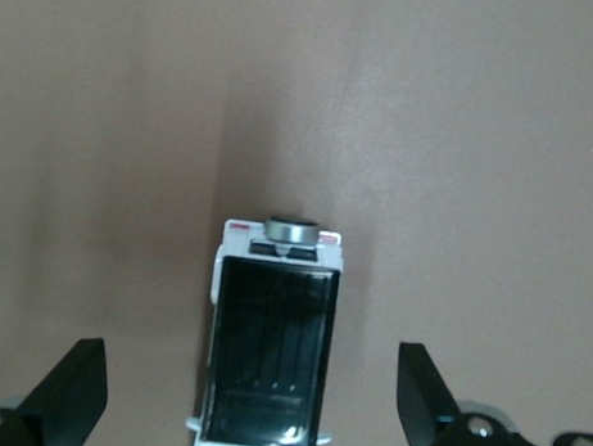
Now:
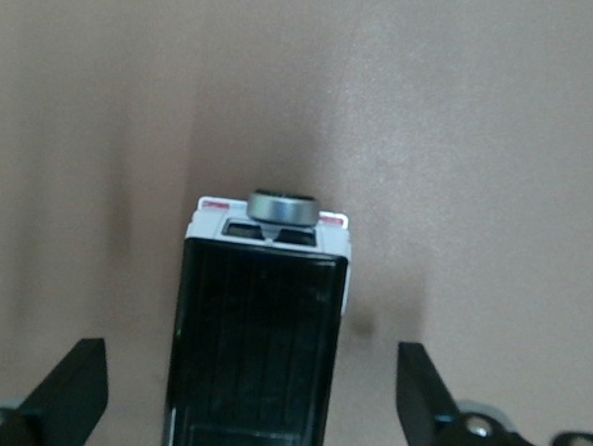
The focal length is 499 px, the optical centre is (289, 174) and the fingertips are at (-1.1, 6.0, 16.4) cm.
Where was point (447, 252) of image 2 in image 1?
[418, 260]
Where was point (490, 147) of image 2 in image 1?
[453, 178]
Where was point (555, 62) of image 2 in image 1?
[504, 111]
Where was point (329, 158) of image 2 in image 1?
[326, 187]
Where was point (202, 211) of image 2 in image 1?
[230, 232]
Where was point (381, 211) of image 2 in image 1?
[367, 228]
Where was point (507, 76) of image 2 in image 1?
[467, 122]
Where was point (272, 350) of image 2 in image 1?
[286, 337]
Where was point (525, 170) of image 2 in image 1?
[480, 196]
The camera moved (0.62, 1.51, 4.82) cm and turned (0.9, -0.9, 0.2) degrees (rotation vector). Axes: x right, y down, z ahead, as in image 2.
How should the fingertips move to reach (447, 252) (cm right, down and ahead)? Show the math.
In image 1: (418, 260)
Lens distortion: small
Without the rotation = (418, 260) rotated by (-0.9, 0.9, -0.2) degrees = (427, 268)
Shift in x = 427 - 447 = -20 px
Pixels from centre = 427 - 289 = 138 px
Depth = (focal length × move right - pixels from centre × move ahead) / shift = (499 × 0.62 - 138 × 4.82) / (-20) = (309.38 - 665.16) / (-20) = -355.78 / (-20) = 17.8 cm
Right of the camera = (x - centre x) × depth / focal length = (447 - 289) × 17.8 / 499 = 5.6 cm
Down from the camera = (y - centre y) × depth / focal length = (252 - 174) × 17.8 / 499 = 2.8 cm
From the fingertips = (right, down, depth) - fingertips = (5.6, 2.8, 17.8) - (-1.1, 6.0, 16.4) = (6.7, -3.2, 1.4) cm
Would closing now pinch that exact spot? no
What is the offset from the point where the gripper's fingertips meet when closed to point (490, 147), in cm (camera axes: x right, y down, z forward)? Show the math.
In image 1: (453, 178)
Lens distortion: small
Without the rotation = (453, 178) rotated by (-0.9, 0.9, -0.2) degrees = (462, 185)
Shift in y = 185 - 147 = 38 px
Pixels from centre = 185 - 174 = 11 px
Depth = (focal length × move down - pixels from centre × move ahead) / shift = (499 × 1.51 - 11 × 4.82) / 38 = (753.49 - 53.02) / 38 = 700.47 / 38 = 18.4 cm
Right of the camera = (x - centre x) × depth / focal length = (490 - 289) × 18.4 / 499 = 7.4 cm
Down from the camera = (y - centre y) × depth / focal length = (147 - 174) × 18.4 / 499 = -1.0 cm
From the fingertips = (right, down, depth) - fingertips = (7.4, -1.0, 18.4) - (-1.1, 6.0, 16.4) = (8.5, -7.0, 2.0) cm
Would closing now pinch that exact spot? no
